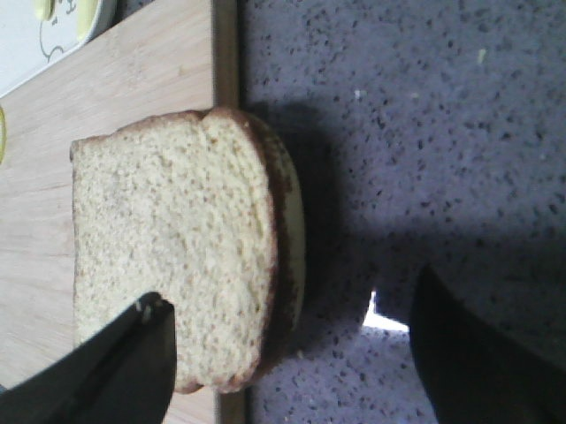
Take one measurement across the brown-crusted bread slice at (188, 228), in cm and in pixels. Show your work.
Actual span ≈ 10.7 cm
Endpoints: (186, 112), (191, 390)
Span in the image = √((191 − 186)² + (390 − 112)²) = 278 px
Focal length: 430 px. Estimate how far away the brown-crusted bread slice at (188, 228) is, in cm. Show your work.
Distance from the camera = focal length × actual span / span in the image = 430 × 10.7 / 278 = 16.6 cm
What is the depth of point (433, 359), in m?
0.10
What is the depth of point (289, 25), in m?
0.18
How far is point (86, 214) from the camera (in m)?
0.23
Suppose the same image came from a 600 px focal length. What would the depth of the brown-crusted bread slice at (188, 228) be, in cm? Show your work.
Distance from the camera = focal length × actual span / span in the image = 600 × 10.7 / 278 = 23.1 cm
